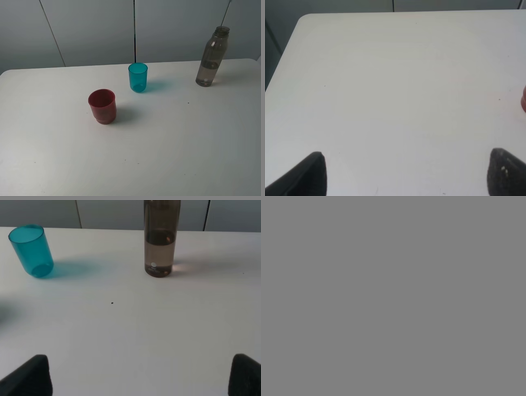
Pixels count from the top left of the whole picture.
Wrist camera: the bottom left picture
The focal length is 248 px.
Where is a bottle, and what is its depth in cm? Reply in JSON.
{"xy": [161, 245], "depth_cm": 47.8}
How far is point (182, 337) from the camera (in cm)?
43.2
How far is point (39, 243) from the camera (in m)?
0.49
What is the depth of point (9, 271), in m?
0.56
